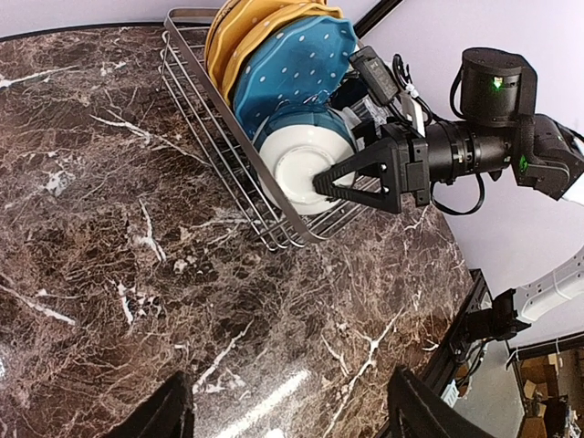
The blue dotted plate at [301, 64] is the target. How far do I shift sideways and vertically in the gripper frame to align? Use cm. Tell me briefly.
Shift 1.6 cm to the right and 11.9 cm up.
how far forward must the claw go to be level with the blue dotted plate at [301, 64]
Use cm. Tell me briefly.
About 33.5 cm, forward only.
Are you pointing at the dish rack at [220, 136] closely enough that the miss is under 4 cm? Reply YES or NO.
NO.
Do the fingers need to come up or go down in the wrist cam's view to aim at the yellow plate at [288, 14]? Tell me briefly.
Looks like up.
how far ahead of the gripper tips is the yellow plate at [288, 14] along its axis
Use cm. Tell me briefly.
Roughly 26.9 cm.
